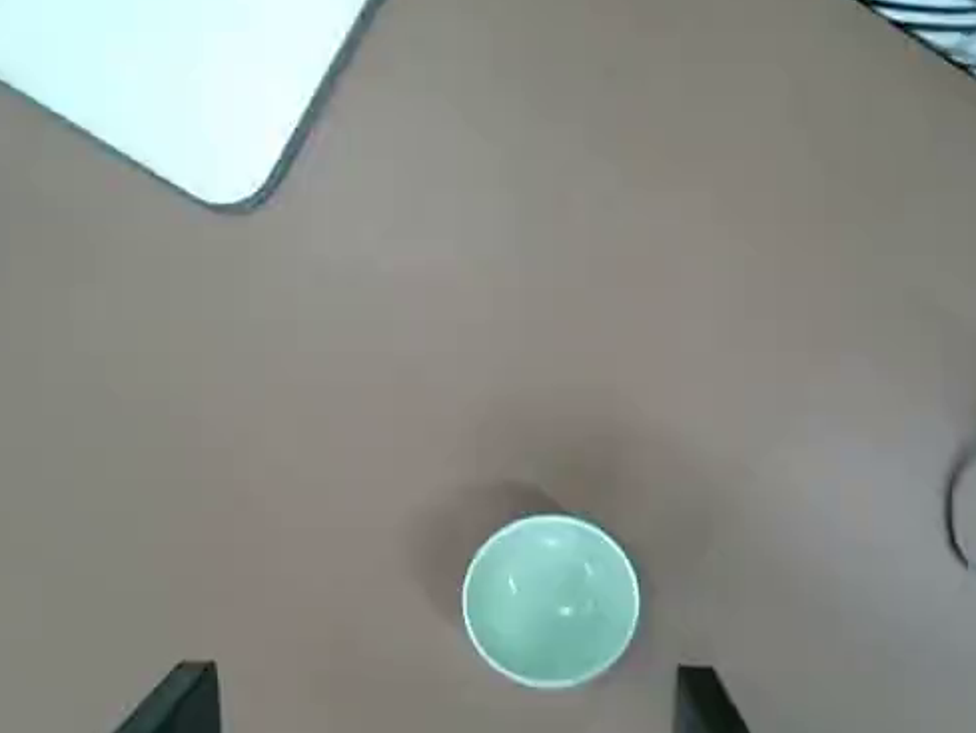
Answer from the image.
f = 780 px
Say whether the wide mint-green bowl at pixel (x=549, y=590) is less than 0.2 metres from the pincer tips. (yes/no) No
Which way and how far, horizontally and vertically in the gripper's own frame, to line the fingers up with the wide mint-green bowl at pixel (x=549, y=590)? 0.044 metres right; 0.121 metres down
